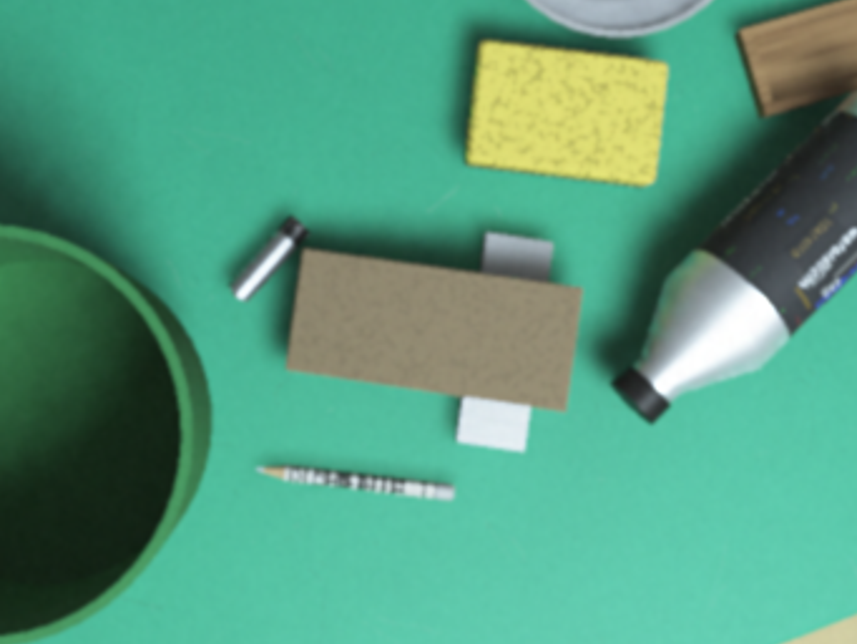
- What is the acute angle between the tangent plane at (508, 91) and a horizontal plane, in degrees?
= 0
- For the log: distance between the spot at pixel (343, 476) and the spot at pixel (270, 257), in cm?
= 11.9
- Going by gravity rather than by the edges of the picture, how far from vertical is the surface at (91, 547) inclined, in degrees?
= 90
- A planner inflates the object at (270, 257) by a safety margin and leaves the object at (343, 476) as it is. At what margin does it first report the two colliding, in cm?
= 8.6
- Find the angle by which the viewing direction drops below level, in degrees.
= 86
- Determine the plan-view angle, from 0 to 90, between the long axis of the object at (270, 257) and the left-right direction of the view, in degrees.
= 49
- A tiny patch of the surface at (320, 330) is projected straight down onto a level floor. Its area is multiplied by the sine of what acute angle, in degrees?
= 82
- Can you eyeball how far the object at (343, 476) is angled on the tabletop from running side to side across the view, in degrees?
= 7
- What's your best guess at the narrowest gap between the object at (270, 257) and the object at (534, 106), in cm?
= 8.9
